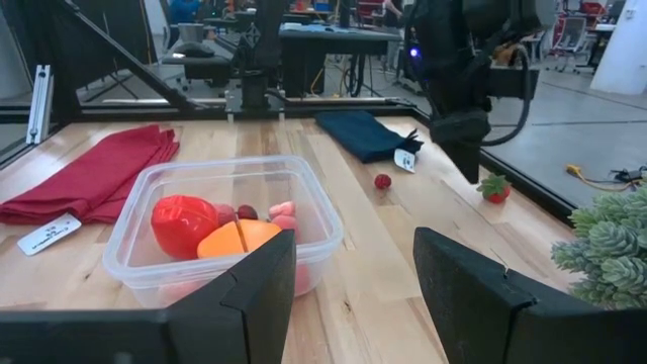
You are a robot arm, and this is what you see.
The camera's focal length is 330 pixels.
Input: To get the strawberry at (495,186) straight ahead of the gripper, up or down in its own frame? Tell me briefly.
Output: Go down.
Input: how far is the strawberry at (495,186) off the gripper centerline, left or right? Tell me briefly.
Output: Maybe 8.6 inches right.
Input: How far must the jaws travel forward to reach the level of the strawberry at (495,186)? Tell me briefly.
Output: Around 12.3 inches forward.
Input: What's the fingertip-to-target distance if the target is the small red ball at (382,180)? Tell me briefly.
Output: Roughly 13.9 inches.
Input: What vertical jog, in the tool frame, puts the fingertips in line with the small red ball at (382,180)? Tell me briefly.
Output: The gripper should go 3.9 inches down.
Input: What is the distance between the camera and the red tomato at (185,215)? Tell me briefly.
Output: Close to 11.4 inches.
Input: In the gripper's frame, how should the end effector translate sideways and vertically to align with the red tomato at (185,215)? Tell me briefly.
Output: Move 5.3 inches left and 2.9 inches down.
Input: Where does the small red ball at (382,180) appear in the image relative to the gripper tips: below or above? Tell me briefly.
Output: In the image, the small red ball at (382,180) is above the gripper tips.
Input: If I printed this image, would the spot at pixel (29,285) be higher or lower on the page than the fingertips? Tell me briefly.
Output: The spot at pixel (29,285) is lower in the image.
